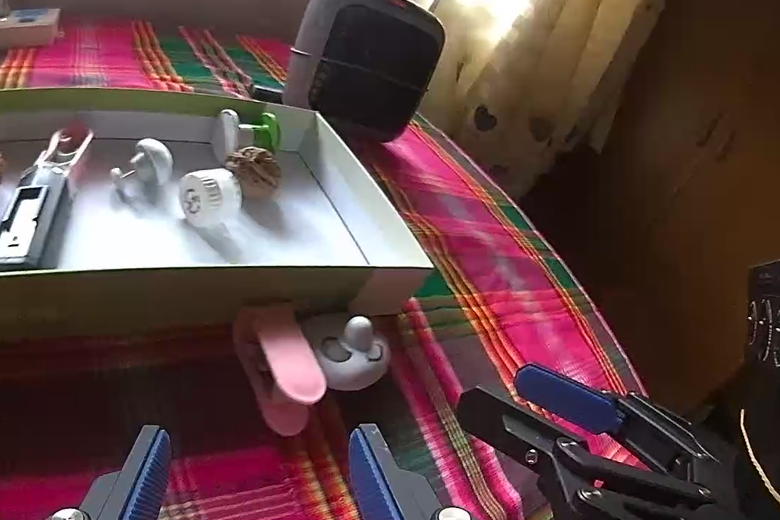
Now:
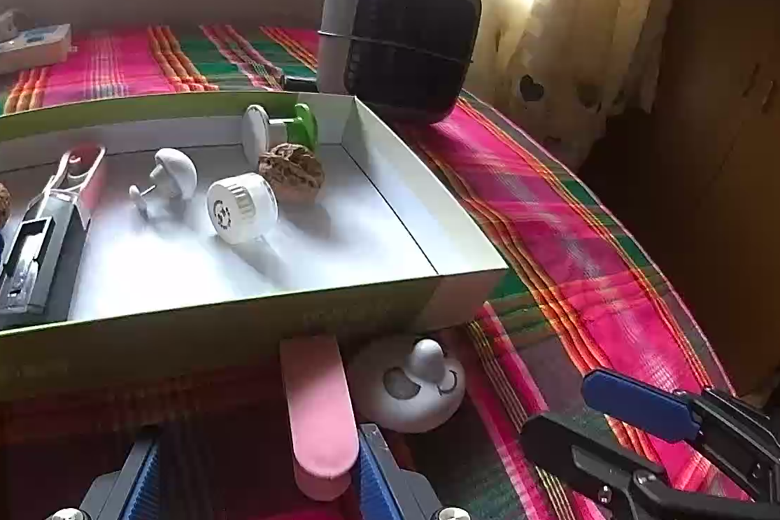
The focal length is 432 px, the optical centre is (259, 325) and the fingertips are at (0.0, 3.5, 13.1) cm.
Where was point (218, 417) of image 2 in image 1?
[181, 367]
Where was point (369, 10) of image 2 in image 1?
[341, 35]
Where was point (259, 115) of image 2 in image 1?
[231, 119]
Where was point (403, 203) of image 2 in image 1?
[348, 208]
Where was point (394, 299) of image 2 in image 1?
[334, 283]
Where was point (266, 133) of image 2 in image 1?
[235, 135]
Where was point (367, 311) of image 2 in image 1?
[312, 291]
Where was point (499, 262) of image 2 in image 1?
[427, 264]
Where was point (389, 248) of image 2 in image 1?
[331, 243]
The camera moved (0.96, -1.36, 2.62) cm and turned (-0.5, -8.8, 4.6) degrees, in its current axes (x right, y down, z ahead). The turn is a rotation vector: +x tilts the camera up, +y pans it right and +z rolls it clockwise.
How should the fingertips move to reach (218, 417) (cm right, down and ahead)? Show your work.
Same point in image 1: (181, 367)
Lens distortion: small
Without the rotation = (181, 367) rotated by (0.5, 8.8, -4.6) degrees = (252, 366)
Parallax in y = 366 - 417 = -51 px
Pixels from centre = 366 - 325 = 41 px
Depth = (focal length * move down - pixels from centre * move ahead) / parallax = (432 * (-1.36) - 41 * 2.62) / (-51) = (-587.52 - 107.42) / (-51) = -694.94 / (-51) = 13.6 cm
Right of the camera = (x - centre x) * depth / focal length = (218 - 259) * 13.6 / 432 = -1.3 cm
Down from the camera = (y - centre y) * depth / focal length = (417 - 325) * 13.6 / 432 = 2.9 cm
Offset = (right, down, depth) - fingertips = (-1.3, 2.9, 13.6) - (0.0, 3.5, 13.1) = (-1.3, -0.6, 0.5) cm
Between the fingers? maybe
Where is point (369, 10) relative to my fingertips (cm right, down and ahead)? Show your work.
Same point in image 1: (341, 35)
Lens distortion: too large to triangulate
Estimated depth: about 22.1 cm
Right of the camera: about 7.3 cm
Down from the camera: about -20.7 cm
Offset = (right, down, depth) - fingertips = (7.3, -20.7, 22.1) - (0.0, 3.5, 13.1) = (7.3, -24.2, 9.0) cm
Between the fingers? no
